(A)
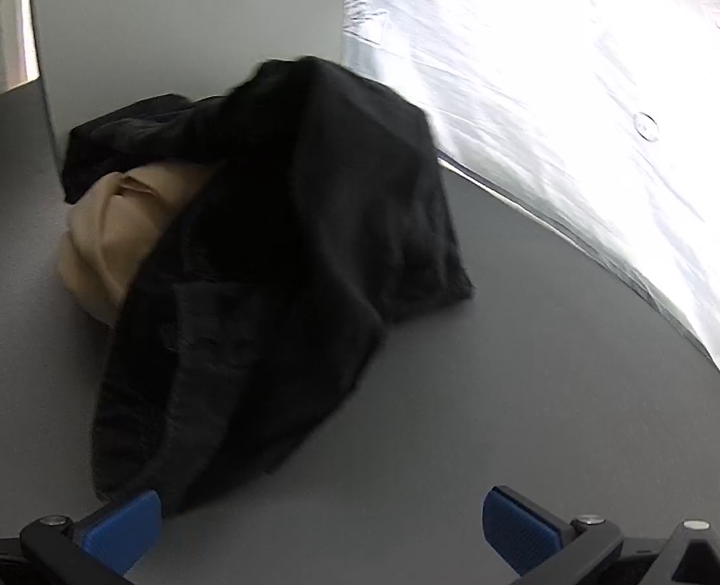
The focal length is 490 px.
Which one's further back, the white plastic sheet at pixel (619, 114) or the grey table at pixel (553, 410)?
Of the white plastic sheet at pixel (619, 114) and the grey table at pixel (553, 410), the camera is farther from the white plastic sheet.

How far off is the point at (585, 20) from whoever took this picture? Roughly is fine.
Measured from the camera, the point at (585, 20) is 48 cm away.

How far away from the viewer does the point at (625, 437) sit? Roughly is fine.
The camera sees the point at (625, 437) at a depth of 34 cm.

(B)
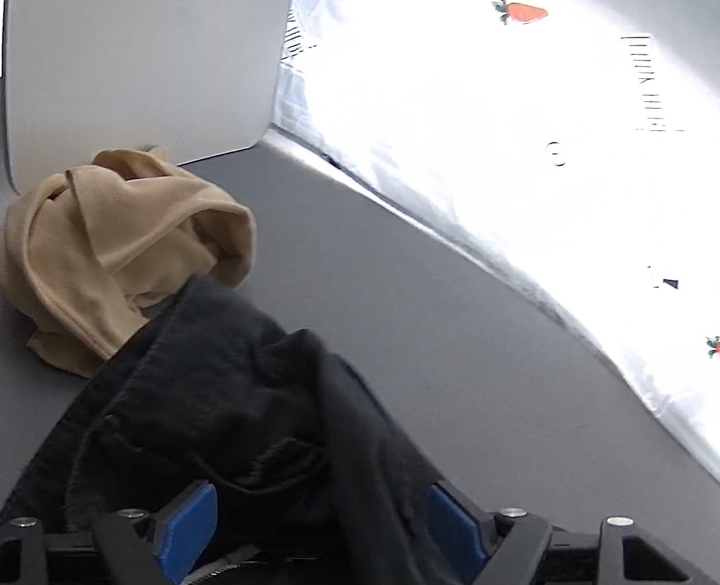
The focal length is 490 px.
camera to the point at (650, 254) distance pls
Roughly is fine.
The estimated depth of the point at (650, 254) from the camera is 54 cm.

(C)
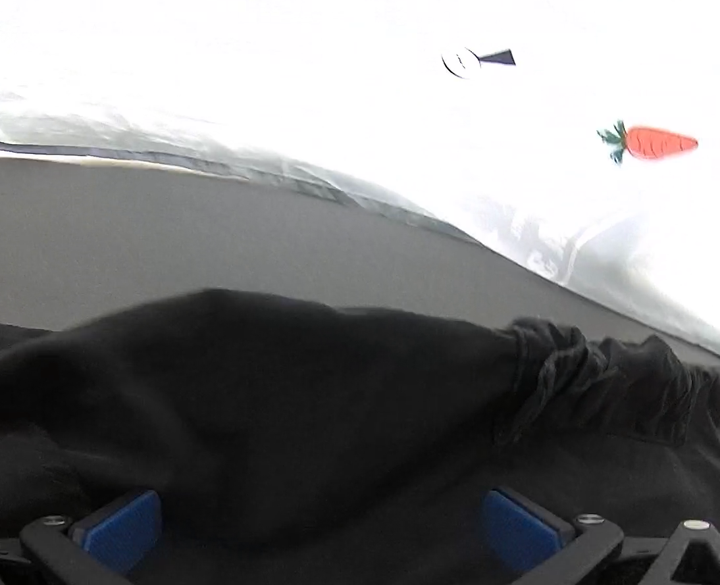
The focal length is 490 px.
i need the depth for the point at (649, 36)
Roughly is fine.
The point at (649, 36) has a depth from the camera of 25 cm.

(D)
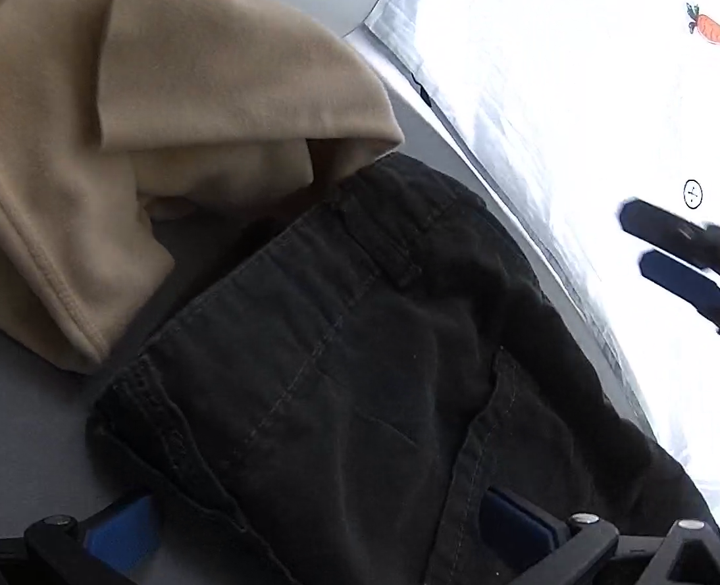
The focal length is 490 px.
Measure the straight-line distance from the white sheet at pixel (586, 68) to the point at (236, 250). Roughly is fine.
The point at (236, 250) lies at a distance from the white sheet at pixel (586, 68) of about 43 cm.

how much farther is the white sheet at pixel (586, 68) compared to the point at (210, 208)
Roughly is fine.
The white sheet at pixel (586, 68) is more remote from the camera than the point at (210, 208) by 23 cm.

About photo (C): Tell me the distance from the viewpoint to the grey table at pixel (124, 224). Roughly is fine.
Along the camera's viewing axis, the grey table at pixel (124, 224) is 30 cm out.

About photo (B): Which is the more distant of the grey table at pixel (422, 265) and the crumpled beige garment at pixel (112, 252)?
Between the grey table at pixel (422, 265) and the crumpled beige garment at pixel (112, 252), the one lying at greater depth is the grey table.

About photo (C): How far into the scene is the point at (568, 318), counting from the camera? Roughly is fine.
As far as I can tell, the point at (568, 318) is 35 cm from the camera.

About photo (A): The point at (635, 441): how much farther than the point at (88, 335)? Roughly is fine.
Depth-wise, the point at (635, 441) exceeds the point at (88, 335) by 7 cm.

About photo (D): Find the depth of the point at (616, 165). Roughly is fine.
The point at (616, 165) has a depth from the camera of 46 cm.

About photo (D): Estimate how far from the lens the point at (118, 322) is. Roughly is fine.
Seen from the camera, the point at (118, 322) lies at a depth of 15 cm.

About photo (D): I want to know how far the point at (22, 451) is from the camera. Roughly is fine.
The camera depth at the point at (22, 451) is 12 cm.

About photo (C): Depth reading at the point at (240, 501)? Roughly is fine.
In camera coordinates, the point at (240, 501) has a depth of 14 cm.

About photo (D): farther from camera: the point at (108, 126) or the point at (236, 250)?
Depth comparison of the point at (108, 126) and the point at (236, 250): the farther is the point at (236, 250).

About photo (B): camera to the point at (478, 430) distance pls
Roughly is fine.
From the lens, the point at (478, 430) is about 43 cm away.

